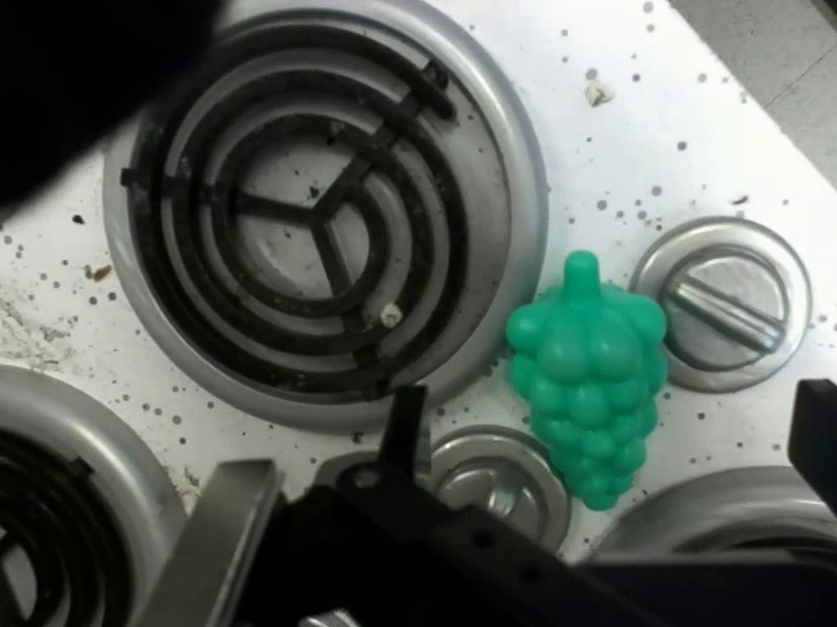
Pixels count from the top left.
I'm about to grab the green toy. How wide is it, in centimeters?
5.2
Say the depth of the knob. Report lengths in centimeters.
19.6
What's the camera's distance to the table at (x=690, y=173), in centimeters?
19.7
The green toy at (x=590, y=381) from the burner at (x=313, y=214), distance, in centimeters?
9.7
